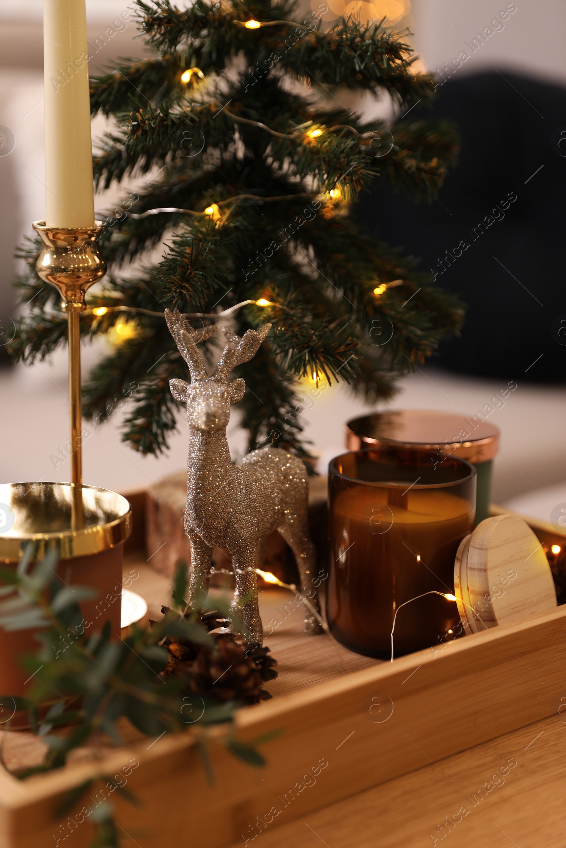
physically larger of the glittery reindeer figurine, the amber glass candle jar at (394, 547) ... The glittery reindeer figurine.
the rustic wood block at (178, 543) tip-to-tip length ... 9.5 cm.
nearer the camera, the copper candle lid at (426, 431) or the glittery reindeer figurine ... The glittery reindeer figurine.
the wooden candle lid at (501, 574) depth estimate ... 50.4 cm.
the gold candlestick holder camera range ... 50.1 cm.
